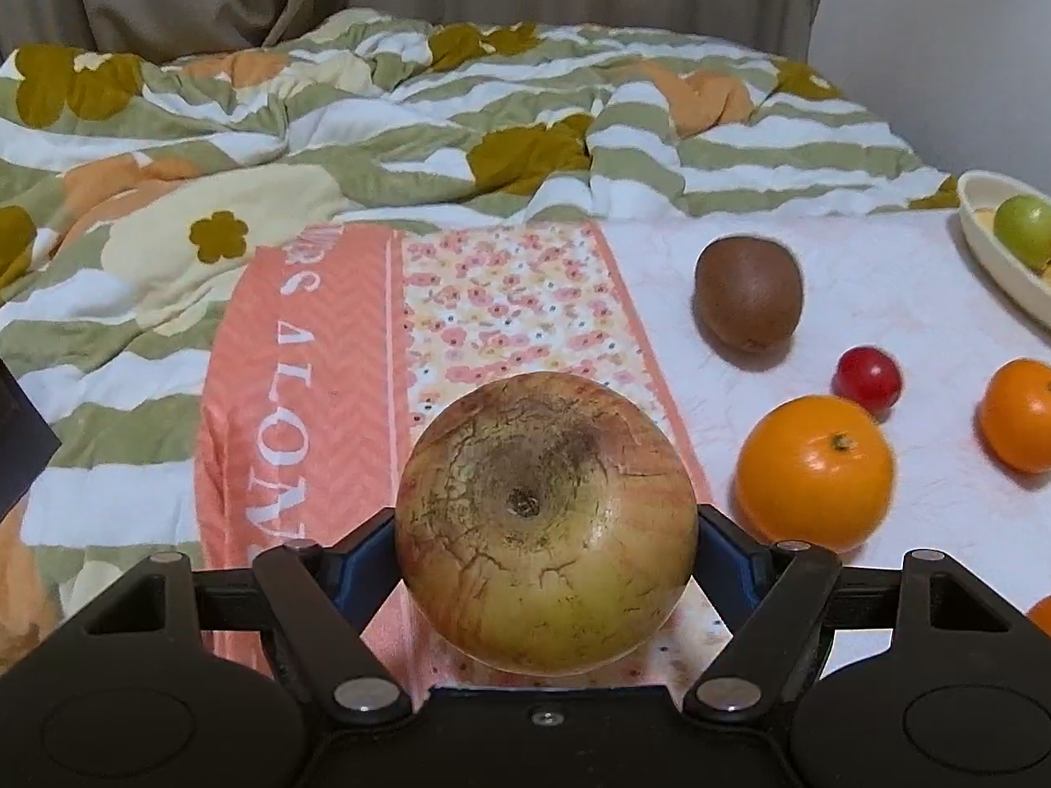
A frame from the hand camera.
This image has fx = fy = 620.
more remote of the large apple at (546, 509) and the kiwi at (747, 278): The kiwi
required jaw opening for the large apple at (546, 509): 65 millimeters
nearer to lens (the small red fruit at (866, 379) / the cream bowl at (984, 190)): The small red fruit
